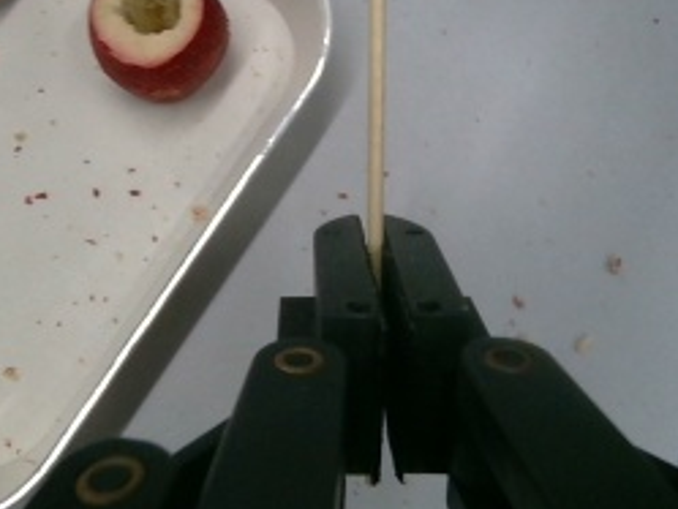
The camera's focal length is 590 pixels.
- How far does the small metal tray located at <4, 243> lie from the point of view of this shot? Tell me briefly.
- About 5.3 inches.
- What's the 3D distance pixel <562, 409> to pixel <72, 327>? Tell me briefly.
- Roughly 4.3 inches.
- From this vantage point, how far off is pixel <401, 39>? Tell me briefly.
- Roughly 5.9 inches from the viewpoint.
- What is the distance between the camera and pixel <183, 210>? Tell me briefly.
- Depth: 5.4 inches.
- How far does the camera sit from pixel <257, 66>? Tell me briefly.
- About 5.7 inches from the camera.
